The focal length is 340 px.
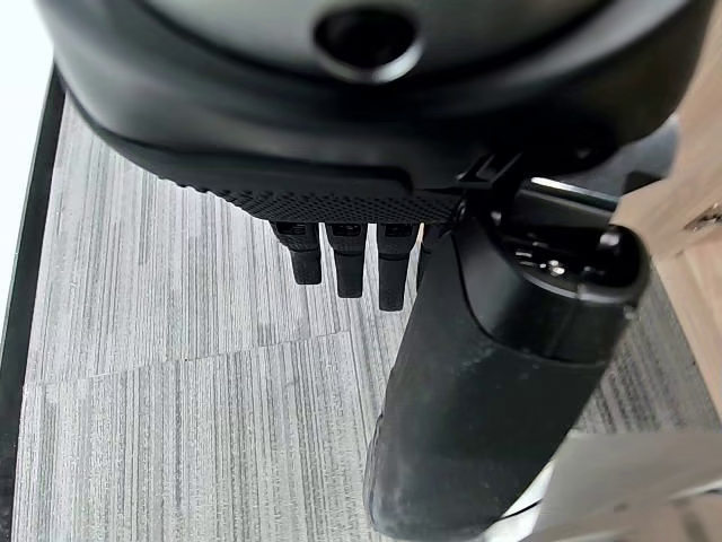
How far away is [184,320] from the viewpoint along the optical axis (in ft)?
2.158

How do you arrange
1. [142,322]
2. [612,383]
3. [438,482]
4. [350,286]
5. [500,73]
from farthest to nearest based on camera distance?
1. [142,322]
2. [612,383]
3. [350,286]
4. [438,482]
5. [500,73]

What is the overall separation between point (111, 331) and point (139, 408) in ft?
0.557

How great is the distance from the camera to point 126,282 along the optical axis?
2.296ft

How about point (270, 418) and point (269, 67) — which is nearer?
point (269, 67)

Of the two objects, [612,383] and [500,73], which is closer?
[500,73]

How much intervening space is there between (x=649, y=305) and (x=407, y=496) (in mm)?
638

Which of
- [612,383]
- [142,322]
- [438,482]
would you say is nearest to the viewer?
[438,482]

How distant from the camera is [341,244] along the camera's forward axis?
141 mm

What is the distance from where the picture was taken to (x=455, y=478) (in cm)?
7.2

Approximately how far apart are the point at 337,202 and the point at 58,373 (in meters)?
0.854

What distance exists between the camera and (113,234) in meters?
0.745

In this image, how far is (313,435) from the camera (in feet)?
1.839

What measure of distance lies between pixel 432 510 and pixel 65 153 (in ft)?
3.808

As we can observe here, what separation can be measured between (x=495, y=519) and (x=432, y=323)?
54 mm

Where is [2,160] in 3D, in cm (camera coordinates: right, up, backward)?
(-82.3, 27.1, -73.7)

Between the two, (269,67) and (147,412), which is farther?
(147,412)

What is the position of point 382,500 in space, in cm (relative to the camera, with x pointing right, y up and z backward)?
(0.2, -5.3, -8.5)

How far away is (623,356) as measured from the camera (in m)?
0.534

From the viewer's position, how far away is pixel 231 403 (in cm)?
59.4

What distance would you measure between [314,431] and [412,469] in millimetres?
540

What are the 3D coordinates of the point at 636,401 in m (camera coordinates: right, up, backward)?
(0.392, -0.177, -0.515)

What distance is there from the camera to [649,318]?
545 millimetres
